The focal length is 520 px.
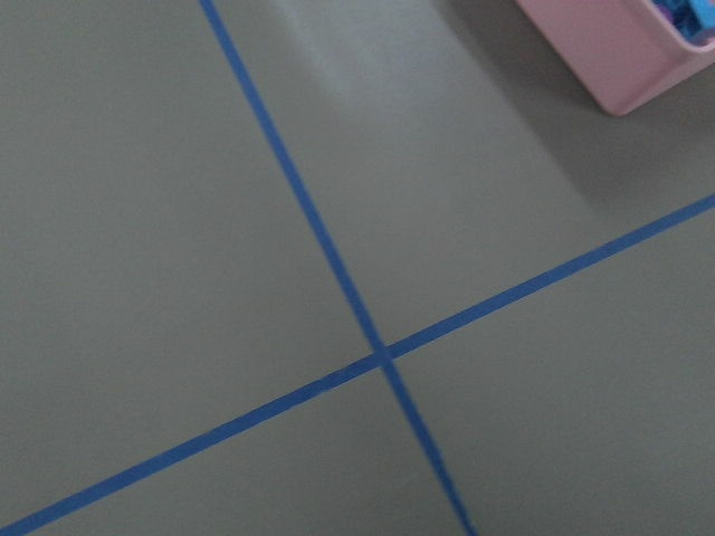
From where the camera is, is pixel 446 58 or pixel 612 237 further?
pixel 446 58

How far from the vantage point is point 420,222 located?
1.258 feet

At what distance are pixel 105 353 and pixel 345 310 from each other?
0.185 m

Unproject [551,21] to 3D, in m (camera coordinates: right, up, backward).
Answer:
(0.142, 0.183, -0.381)

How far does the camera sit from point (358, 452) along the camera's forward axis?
1.215ft

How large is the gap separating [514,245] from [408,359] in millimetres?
113

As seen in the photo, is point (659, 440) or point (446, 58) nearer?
point (659, 440)

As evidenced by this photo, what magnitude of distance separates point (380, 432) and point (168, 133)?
0.280 m

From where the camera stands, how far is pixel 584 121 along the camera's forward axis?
15.04 inches

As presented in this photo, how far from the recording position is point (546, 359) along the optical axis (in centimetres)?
36.6

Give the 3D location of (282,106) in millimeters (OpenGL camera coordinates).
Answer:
(-59, 127, -402)

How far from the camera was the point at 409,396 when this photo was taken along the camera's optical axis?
1.217ft

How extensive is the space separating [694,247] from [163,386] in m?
0.396

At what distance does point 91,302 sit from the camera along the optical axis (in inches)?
15.65

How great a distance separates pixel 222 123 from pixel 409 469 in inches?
11.57

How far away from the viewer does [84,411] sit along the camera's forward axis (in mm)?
390

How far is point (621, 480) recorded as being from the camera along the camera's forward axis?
13.91 inches

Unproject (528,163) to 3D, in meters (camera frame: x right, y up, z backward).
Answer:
(0.125, 0.079, -0.382)

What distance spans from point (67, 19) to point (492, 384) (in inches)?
17.47

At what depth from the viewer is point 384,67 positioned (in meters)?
0.399
